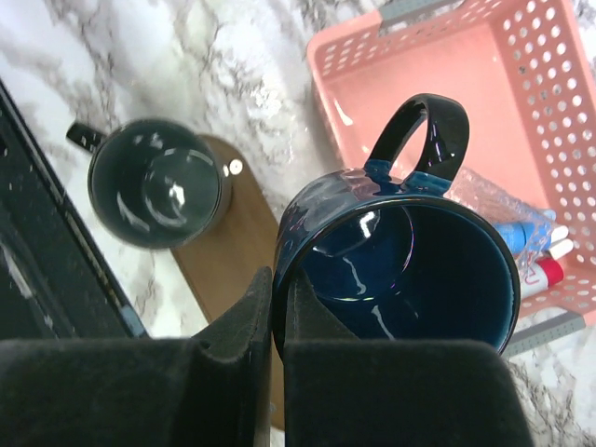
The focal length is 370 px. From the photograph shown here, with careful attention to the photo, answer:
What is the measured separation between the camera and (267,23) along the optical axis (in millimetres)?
355

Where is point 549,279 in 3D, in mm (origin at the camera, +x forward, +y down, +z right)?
(344, 51, 237)

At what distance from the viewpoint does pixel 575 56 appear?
29.0 centimetres

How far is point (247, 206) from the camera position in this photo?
0.338 m

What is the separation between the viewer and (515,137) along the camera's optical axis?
36.9cm

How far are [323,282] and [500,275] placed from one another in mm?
87

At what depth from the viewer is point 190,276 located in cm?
34.2

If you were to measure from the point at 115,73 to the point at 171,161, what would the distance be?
0.117m

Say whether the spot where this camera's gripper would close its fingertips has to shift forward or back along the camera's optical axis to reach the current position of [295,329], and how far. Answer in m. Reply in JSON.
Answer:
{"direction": "back", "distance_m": 0.066}

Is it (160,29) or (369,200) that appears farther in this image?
(160,29)

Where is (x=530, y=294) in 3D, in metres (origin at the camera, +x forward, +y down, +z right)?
(0.345, 0.066, 0.219)

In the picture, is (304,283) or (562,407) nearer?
(304,283)

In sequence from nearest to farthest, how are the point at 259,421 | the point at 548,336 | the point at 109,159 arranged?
the point at 259,421 → the point at 109,159 → the point at 548,336

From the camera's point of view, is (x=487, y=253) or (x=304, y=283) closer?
(x=304, y=283)

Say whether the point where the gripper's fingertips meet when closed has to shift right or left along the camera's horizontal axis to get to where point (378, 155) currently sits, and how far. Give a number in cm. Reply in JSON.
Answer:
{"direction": "right", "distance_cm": 4.2}

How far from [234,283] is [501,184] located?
11.29 inches

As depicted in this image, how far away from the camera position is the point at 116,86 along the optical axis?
353mm

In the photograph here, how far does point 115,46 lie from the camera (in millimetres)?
350

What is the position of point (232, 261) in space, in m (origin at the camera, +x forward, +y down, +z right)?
(0.342, 0.033, -0.064)

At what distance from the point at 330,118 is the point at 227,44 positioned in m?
0.152

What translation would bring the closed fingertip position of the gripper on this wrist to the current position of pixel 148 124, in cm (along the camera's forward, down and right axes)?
(9.7, -8.8, -9.8)

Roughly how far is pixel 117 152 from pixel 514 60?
0.364 m

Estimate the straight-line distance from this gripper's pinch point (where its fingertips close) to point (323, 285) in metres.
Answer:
0.051

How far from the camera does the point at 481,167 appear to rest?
37.0 cm

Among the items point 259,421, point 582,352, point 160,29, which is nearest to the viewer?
point 259,421

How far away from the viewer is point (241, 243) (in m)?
0.341
